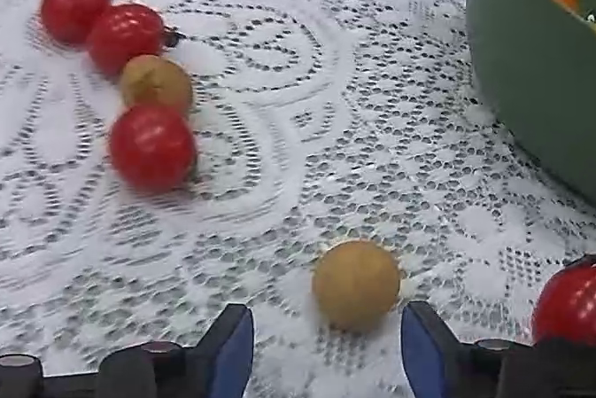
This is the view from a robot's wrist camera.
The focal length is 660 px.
Operator: How wide is the red tomato at (149, 143) from the gripper's point of view (cm)? No need to be exact.
Robot: 3 cm.
Operator: Estimate depth: the red tomato at (149, 143). (in cm) No need to be exact.
Robot: 21 cm.
